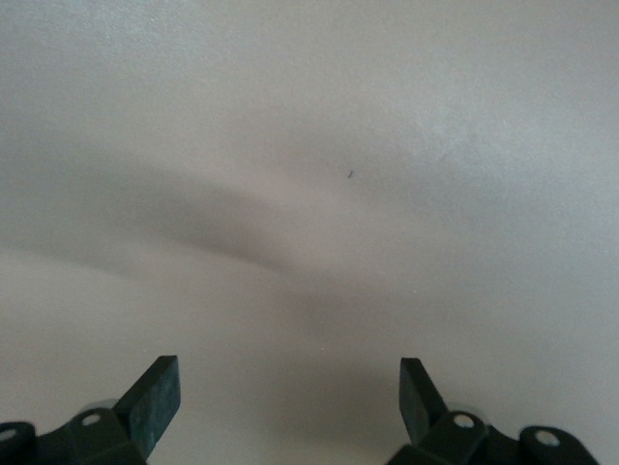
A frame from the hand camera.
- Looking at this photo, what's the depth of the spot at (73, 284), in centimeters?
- ~22.4cm
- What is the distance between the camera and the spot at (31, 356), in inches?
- ~9.5in
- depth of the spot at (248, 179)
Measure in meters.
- ~0.210m
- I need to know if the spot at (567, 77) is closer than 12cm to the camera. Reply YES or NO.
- NO
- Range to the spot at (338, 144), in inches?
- ~8.2in
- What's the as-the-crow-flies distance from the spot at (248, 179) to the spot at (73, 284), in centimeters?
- ~12.5cm
